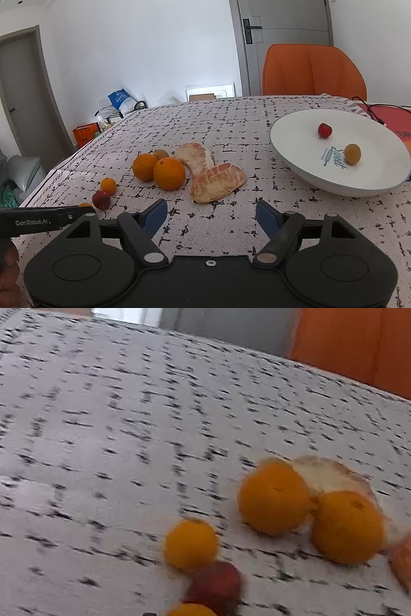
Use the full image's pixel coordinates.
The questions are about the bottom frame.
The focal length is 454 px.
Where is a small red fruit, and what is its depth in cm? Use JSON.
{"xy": [216, 586], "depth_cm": 17.8}
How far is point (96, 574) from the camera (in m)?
0.190
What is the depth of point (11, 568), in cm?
17.7
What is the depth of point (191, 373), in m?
0.408
